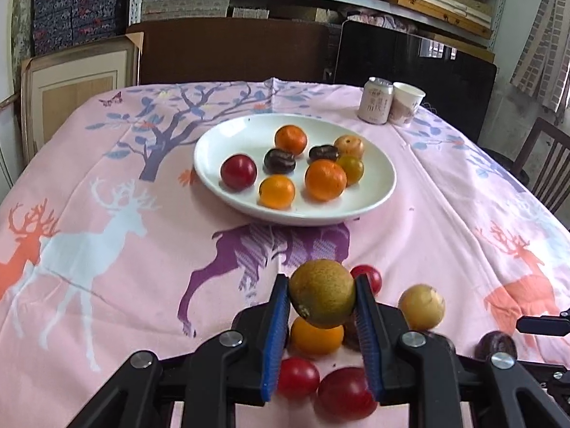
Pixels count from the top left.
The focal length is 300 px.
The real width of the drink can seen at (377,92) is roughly 6 centimeters.
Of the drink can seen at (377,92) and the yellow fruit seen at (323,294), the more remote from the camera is the drink can.
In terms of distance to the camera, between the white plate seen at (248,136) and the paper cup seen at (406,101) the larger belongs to the paper cup.
